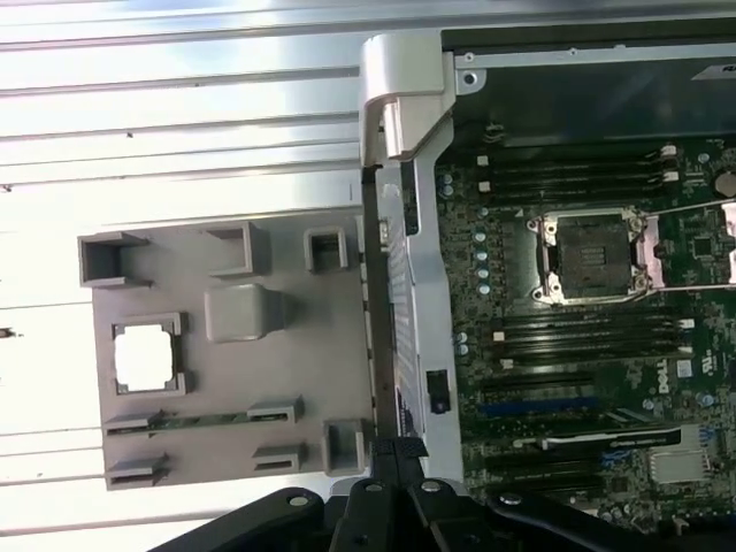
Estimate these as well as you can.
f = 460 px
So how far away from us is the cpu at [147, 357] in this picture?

35.0 cm

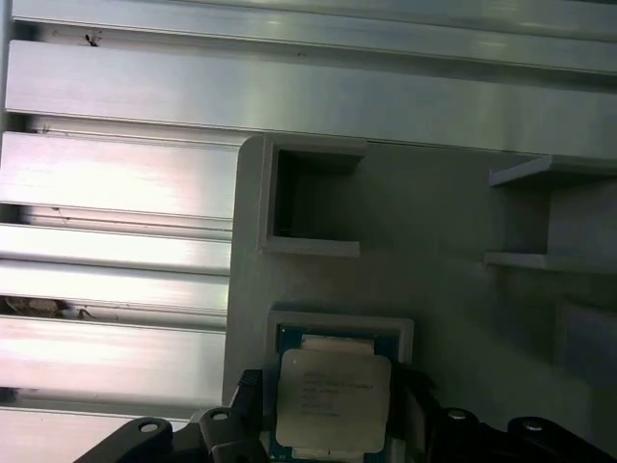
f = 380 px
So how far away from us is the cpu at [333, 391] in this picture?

14.6 cm

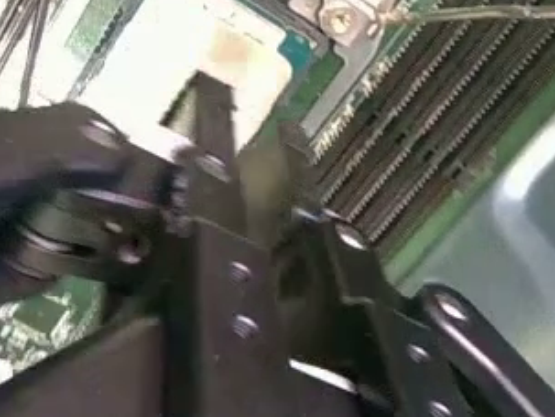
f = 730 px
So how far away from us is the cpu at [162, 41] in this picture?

18.2 cm

